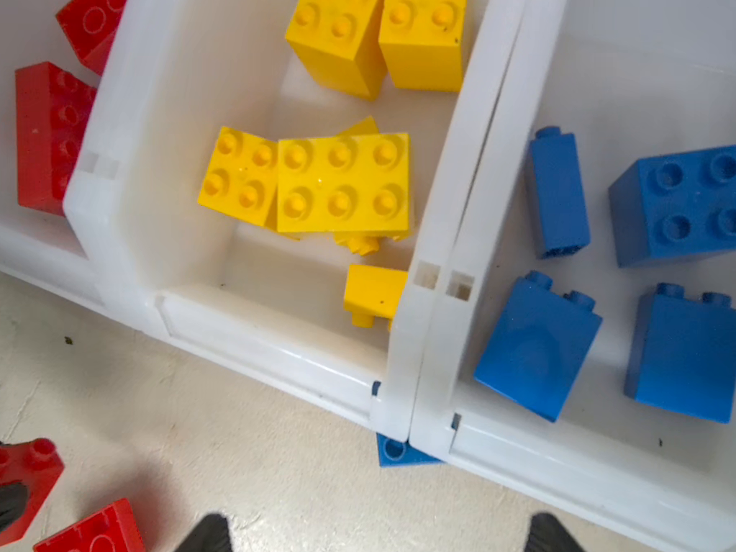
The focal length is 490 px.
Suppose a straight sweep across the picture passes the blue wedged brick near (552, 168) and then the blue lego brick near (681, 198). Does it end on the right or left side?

Right.

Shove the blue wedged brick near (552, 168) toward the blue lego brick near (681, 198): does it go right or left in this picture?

Right.

